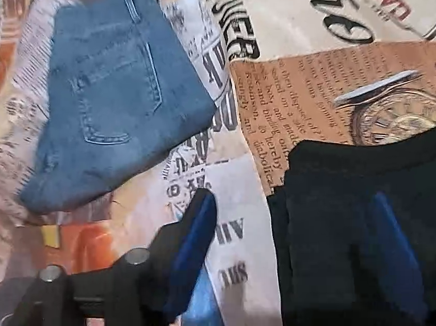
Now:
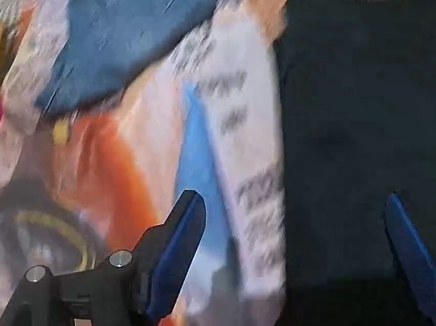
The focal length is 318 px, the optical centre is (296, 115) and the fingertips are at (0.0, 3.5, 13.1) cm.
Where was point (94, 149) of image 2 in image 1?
[87, 259]
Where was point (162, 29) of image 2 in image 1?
[151, 135]
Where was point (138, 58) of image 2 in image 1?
[125, 166]
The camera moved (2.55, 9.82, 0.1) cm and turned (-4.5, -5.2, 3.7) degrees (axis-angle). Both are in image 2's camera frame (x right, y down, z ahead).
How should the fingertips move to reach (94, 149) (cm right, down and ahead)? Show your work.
Same point in image 1: (87, 259)
Lens distortion: too large to triangulate
Depth ≈ 26.2 cm
Right of the camera ≈ -19.5 cm
Down from the camera ≈ 3.3 cm
From the fingertips = (right, down, depth) − fingertips = (-19.5, 3.3, 26.2) − (0.0, 3.5, 13.1) = (-19.5, -0.2, 13.1) cm
Between the fingers? no
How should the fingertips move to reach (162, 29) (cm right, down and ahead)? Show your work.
Same point in image 1: (151, 135)
Lens distortion: too large to triangulate
Depth ≈ 31.3 cm
Right of the camera ≈ -14.4 cm
Down from the camera ≈ -9.3 cm
From the fingertips = (right, down, depth) − fingertips = (-14.4, -9.3, 31.3) − (0.0, 3.5, 13.1) = (-14.4, -12.8, 18.2) cm
Between the fingers? no
